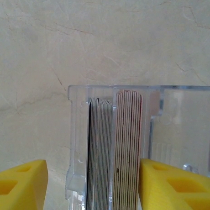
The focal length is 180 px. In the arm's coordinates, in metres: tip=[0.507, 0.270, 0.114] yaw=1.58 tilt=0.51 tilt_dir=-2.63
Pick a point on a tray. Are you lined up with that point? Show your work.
Tray: at (184, 123)
Going straight down, the gripper lands at: (92, 167)
Gap right in the image ~ 0.065 m
Gap up in the image ~ 0.011 m
Image right, in the arm's axes = (cos(yaw), sin(yaw)) = (cos(1.58), sin(1.58)) = (-0.009, 1.000)
Image up, in the arm's axes = (-sin(yaw), cos(yaw)) = (-1.000, -0.009)
Move = gap right * image right + gap up * image up = 0.065 * (-0.009, 1.000) + 0.011 * (-1.000, -0.009) = (-0.012, 0.065) m
Target = tip + move = (0.507, 0.270) + (-0.012, 0.065) = (0.495, 0.335) m
Length of the move = sqrt((-0.012)**2 + 0.065**2) = 0.066 m
Lined up (within 0.02 m)? 0.066 >= 0.02, so no
